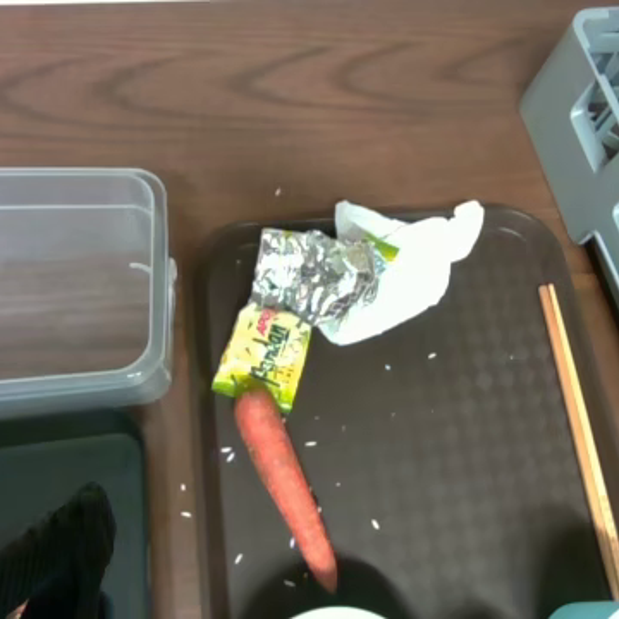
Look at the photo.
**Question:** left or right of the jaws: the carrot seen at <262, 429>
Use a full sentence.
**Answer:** Relative to my fingers, the carrot seen at <262, 429> is on my left.

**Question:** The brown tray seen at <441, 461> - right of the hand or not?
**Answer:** yes

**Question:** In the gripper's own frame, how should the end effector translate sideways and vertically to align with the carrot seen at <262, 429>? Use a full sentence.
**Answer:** To line the gripper up with the carrot seen at <262, 429> in its own frame, it should move 74 mm to the left and 153 mm down.

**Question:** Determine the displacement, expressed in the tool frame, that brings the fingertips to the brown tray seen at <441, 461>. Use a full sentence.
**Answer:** In the tool frame, the offset from the fingertips to the brown tray seen at <441, 461> is 44 mm to the right, 199 mm down and 238 mm forward.

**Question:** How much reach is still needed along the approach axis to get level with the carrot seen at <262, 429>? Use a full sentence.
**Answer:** The approach-axis offset between the TCP and the carrot seen at <262, 429> is 216 mm.

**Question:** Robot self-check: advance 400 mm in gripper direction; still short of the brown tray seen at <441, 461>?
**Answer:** no

